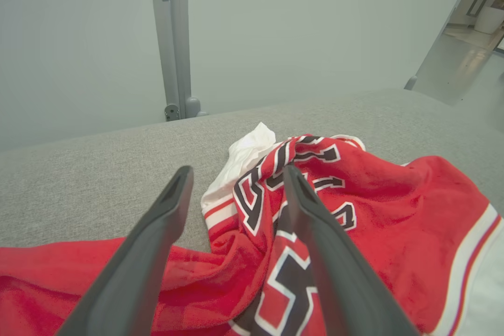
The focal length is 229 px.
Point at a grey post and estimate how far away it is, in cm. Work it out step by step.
Pixel: (175, 56)
Endpoints: (160, 60), (189, 57)
Span in pixels = √((189 - 160)² + (60 - 57)²) = 29 px
Physical span ≈ 6.9 cm
Depth = focal length × physical span / span in pixels = 229 × 6.9 / 29 = 54.5 cm
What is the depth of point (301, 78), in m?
0.72
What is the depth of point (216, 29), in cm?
53.2
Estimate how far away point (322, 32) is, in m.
0.64
